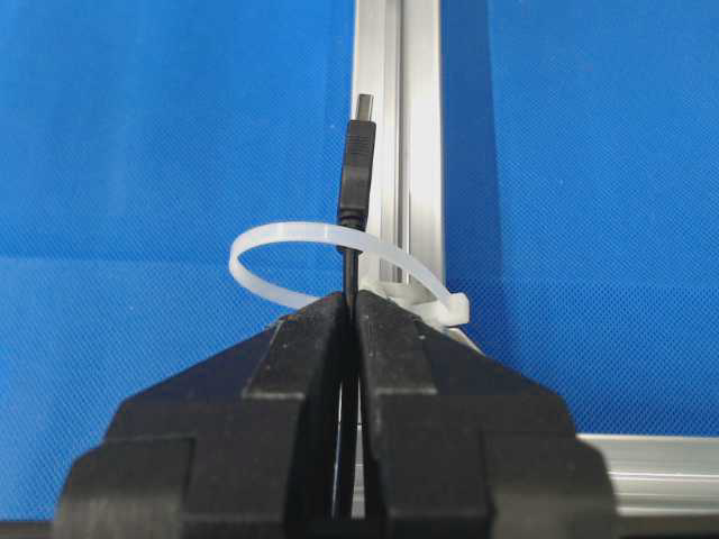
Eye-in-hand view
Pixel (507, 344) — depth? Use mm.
Approximately 235 mm.
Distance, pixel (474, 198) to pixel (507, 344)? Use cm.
It's about 5.6 cm.
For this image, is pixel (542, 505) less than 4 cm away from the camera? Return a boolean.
False
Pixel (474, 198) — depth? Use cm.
Looks like 25.9 cm.
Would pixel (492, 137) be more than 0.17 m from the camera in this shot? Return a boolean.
True
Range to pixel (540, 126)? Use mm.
272 mm or so.
